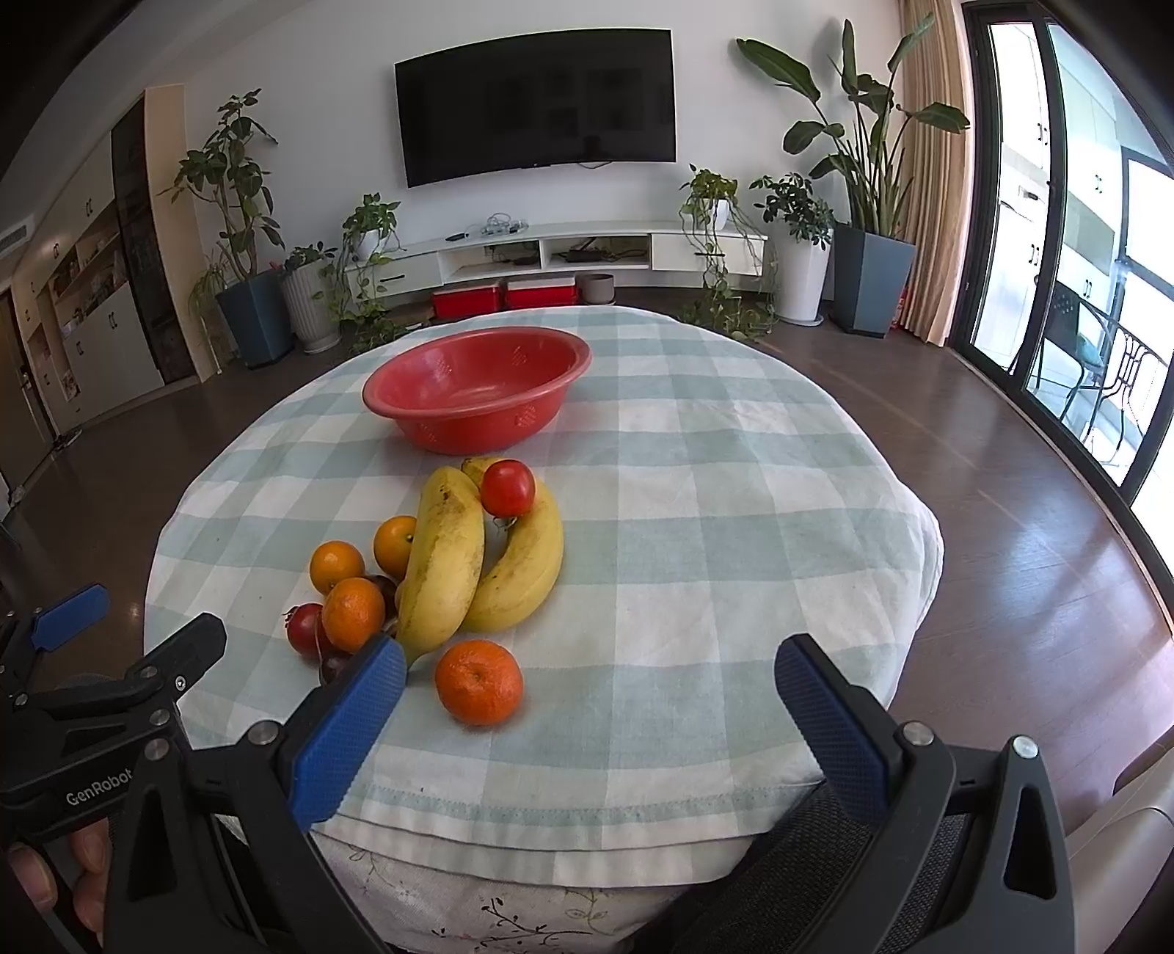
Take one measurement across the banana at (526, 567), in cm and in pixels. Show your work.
True size ≈ 3.0 cm
Edges: (502, 554), (554, 582)
Size in the image = √((554 - 502)² + (582 - 554)²) = 59 px
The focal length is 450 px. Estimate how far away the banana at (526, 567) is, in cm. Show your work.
Depth = focal length · true size / size in the image = 450 · 3.0 / 59 = 22.9 cm
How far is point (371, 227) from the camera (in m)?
1.71
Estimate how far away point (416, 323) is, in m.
2.01
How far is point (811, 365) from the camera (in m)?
1.56
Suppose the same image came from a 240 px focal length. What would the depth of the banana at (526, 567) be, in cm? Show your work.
Depth = focal length · true size / size in the image = 240 · 3.0 / 59 = 12.2 cm
